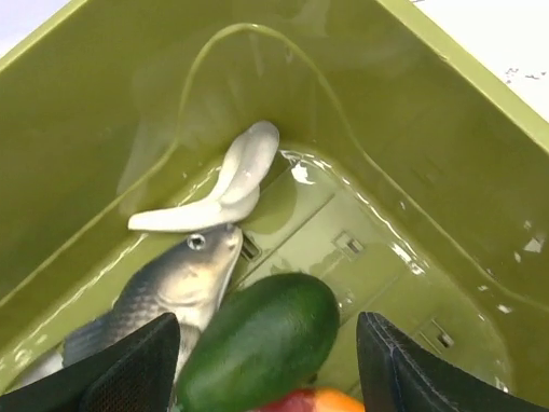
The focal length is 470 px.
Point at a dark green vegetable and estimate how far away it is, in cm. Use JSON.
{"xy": [264, 344], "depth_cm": 22.4}
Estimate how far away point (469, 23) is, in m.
0.33
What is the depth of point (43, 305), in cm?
28.9
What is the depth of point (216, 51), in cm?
21.4
